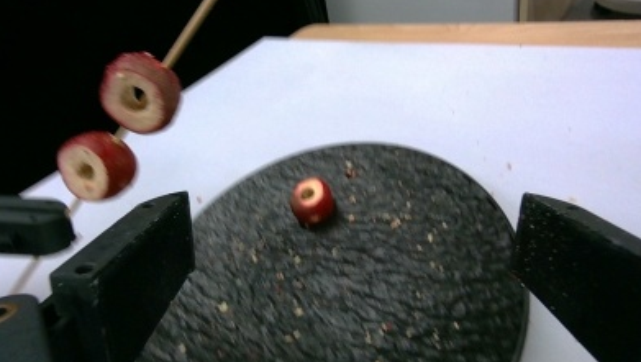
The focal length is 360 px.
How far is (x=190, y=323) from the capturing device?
0.20 m

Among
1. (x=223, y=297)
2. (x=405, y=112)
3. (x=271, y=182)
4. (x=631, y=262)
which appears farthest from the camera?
(x=405, y=112)

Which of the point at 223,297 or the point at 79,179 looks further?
the point at 223,297

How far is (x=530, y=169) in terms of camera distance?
0.734 feet

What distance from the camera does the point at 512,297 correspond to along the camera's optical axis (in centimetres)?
15.0

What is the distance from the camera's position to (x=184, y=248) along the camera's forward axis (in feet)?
0.27

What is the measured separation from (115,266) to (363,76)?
0.37 m

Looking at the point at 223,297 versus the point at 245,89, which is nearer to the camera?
the point at 223,297

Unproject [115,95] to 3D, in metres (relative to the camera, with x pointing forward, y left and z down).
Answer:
(0.141, 0.082, -0.034)

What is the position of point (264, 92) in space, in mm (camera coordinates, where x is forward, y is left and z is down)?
(448, 70, -112)

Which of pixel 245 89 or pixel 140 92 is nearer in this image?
pixel 140 92

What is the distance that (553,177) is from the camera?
0.21 m

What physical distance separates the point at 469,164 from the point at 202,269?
0.628 feet

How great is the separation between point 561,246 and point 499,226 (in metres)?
0.11

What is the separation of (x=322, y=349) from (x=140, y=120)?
13.2 cm

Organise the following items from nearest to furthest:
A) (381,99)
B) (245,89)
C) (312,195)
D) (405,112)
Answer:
(312,195), (405,112), (381,99), (245,89)

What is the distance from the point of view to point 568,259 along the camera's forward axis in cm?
7.5

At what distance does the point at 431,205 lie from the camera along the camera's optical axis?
20.8 centimetres

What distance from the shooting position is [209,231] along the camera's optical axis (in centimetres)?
24.9

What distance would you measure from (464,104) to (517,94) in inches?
1.56

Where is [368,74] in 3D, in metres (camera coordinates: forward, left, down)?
(0.391, -0.052, -0.118)

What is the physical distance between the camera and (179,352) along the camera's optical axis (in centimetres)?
18.8

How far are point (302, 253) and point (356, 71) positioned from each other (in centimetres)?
25.8
